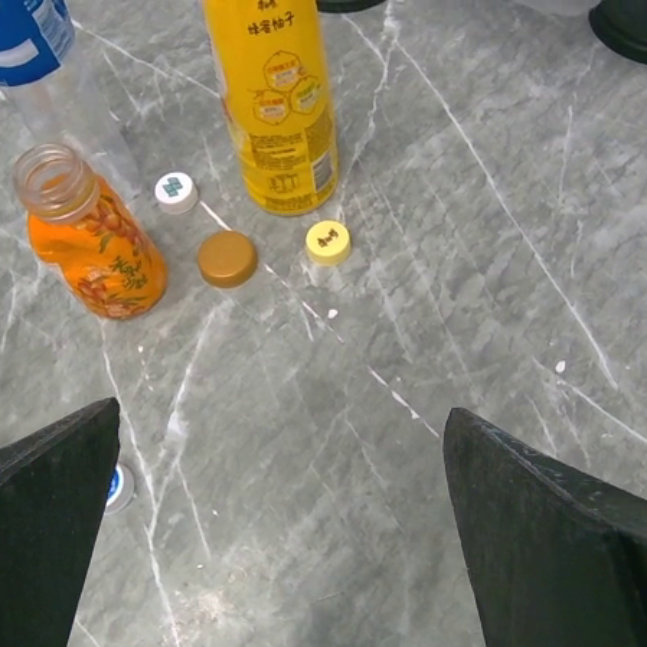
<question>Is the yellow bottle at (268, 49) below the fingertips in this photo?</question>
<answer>nope</answer>
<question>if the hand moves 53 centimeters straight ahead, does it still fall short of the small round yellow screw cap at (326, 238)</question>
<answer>nope</answer>
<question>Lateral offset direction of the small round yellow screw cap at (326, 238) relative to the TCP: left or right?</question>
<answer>right</answer>
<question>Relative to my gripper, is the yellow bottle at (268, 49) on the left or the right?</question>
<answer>left</answer>
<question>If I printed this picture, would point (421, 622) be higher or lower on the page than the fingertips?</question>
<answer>lower</answer>
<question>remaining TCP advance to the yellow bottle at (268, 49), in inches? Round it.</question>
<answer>9</answer>
